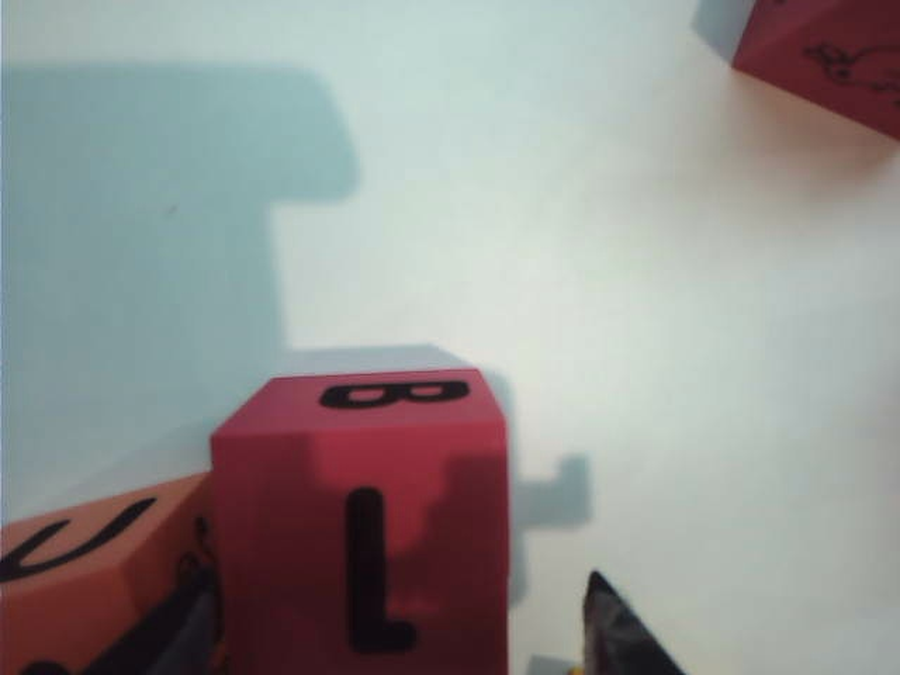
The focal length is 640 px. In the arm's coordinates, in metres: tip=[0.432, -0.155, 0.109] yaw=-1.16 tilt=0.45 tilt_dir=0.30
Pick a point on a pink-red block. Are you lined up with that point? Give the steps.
Pink-red block: at (363, 526)
Spot straight below the gripper: (403, 552)
Error right in the picture ≈ -0.007 m
Error up in the picture ≈ 0.004 m
Picture right, in the arm's axes = (cos(yaw), sin(yaw)) = (cos(-1.16), sin(-1.16)) = (0.399, -0.917)
Picture up, in the arm's axes = (-sin(yaw), cos(yaw)) = (0.917, 0.399)
Move = error right * picture right + error up * picture up = -0.007 * (0.399, -0.917) + 0.004 * (0.917, 0.399) = (0.001, 0.008) m
Goal = tip + move = (0.432, -0.155) + (0.001, 0.008) = (0.433, -0.147) m
Length of the move = sqrt(0.001^2 + 0.008^2) = 0.008 m
Lined up (within 0.02 m)? 0.008 < 0.02, so yes
